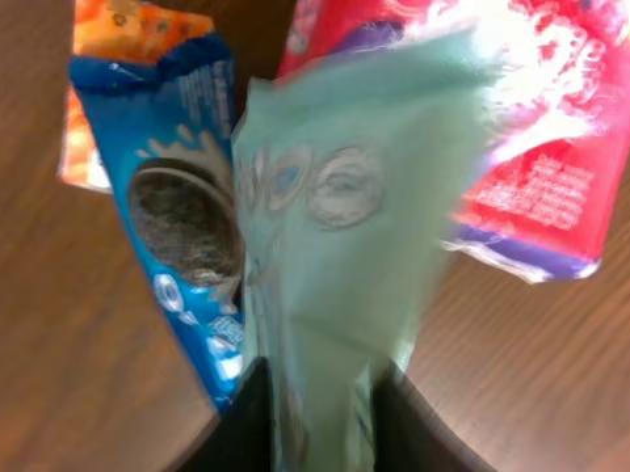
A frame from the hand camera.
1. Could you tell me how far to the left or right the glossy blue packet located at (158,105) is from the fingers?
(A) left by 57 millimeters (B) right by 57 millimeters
(A) left by 57 millimeters
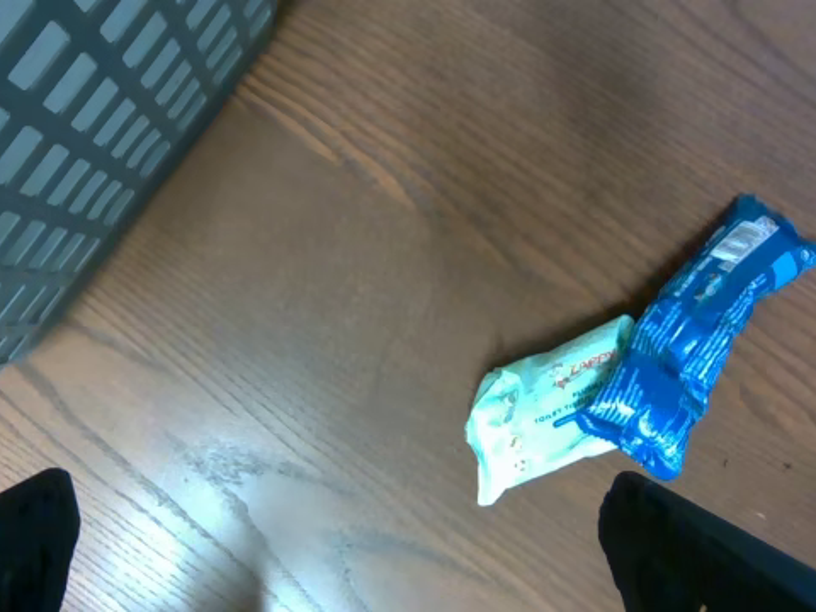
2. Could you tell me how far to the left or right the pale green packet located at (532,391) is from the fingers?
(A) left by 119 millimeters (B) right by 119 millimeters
(B) right by 119 millimeters
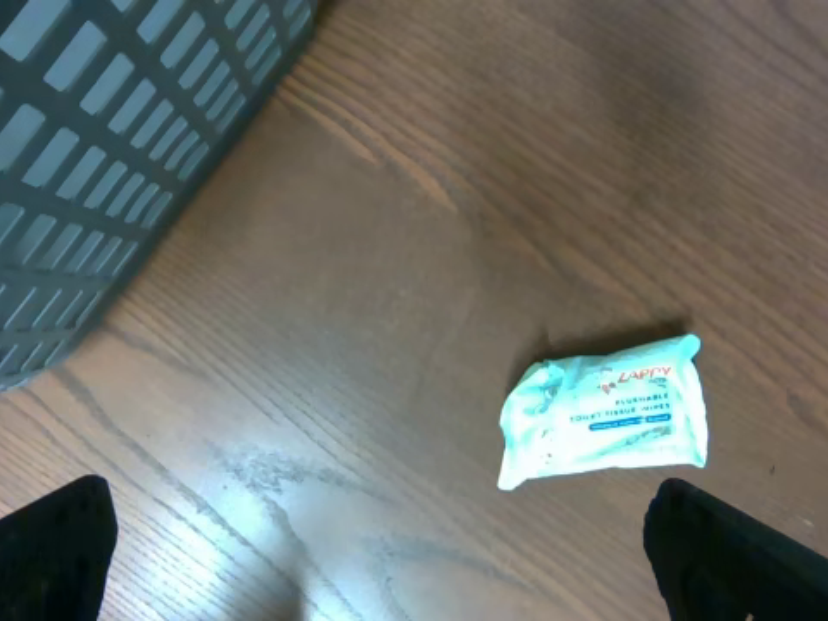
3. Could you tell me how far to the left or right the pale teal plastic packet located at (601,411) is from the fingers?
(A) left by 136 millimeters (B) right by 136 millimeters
(B) right by 136 millimeters
